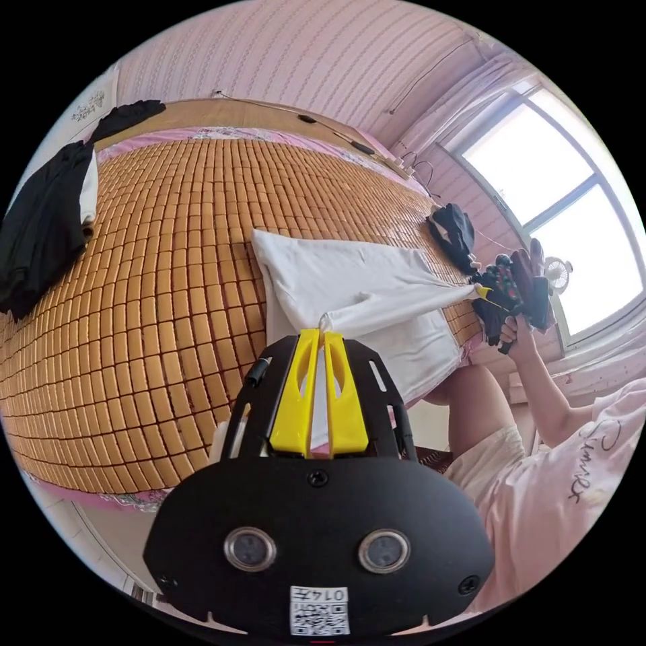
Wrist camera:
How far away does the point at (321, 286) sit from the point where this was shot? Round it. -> 34 centimetres
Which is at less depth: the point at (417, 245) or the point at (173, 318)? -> The point at (173, 318)
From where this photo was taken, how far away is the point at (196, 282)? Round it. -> 24 centimetres
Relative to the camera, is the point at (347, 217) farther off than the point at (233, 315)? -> Yes
